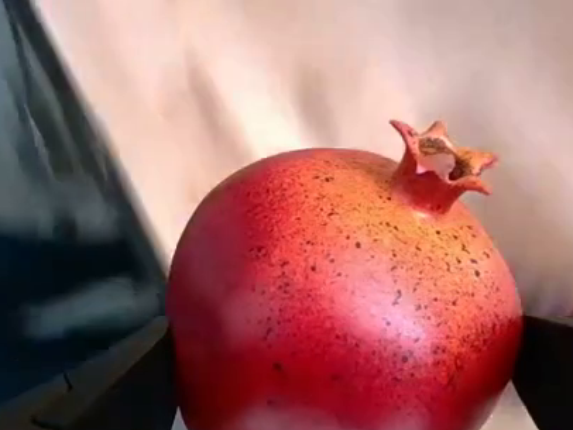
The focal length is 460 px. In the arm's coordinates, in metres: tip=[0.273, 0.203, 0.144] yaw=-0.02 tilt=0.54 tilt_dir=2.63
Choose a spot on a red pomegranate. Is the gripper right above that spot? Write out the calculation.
Red pomegranate: at (345, 324)
Where the gripper would land: (341, 332)
Gap right in the picture: about 0.012 m
Gap up in the picture: about 0.010 m
Picture right, in the arm's axes = (cos(yaw), sin(yaw)) = (cos(-0.02), sin(-0.02)) = (1.000, -0.020)
Picture up, in the arm's axes = (-sin(yaw), cos(yaw)) = (0.020, 1.000)
Move = gap right * picture right + gap up * picture up = 0.012 * (1.000, -0.020) + 0.010 * (0.020, 1.000) = (0.012, 0.010) m
New position = tip + move = (0.273, 0.203) + (0.012, 0.010) = (0.285, 0.213) m
Distance to move = sqrt(0.012^2 + 0.010^2) = 0.016 m
Lined up (within 0.02 m)? 0.016 < 0.02, so yes
